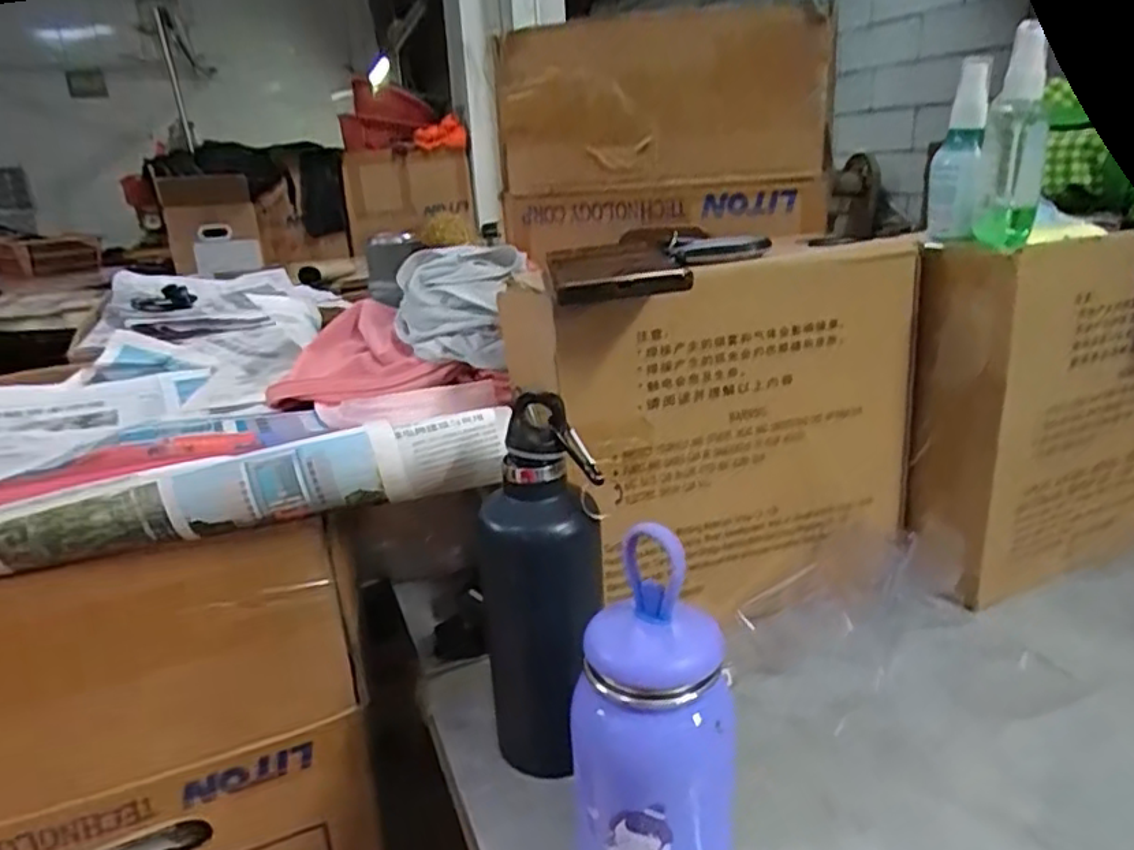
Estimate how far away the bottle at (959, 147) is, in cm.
54.5
